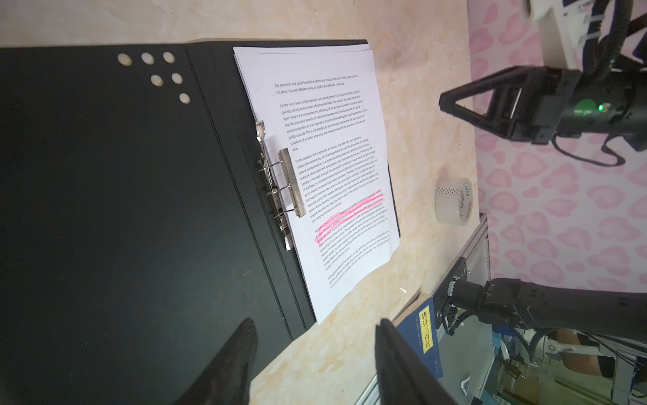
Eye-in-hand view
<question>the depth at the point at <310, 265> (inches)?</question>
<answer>Approx. 11.1 inches.</answer>
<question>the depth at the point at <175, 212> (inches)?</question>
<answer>Approx. 7.6 inches.</answer>
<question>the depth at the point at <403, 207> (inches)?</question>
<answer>Approx. 16.6 inches.</answer>
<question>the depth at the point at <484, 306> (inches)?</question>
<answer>Approx. 18.9 inches.</answer>
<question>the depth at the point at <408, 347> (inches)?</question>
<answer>Approx. 3.0 inches.</answer>
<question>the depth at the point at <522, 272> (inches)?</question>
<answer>Approx. 28.8 inches.</answer>
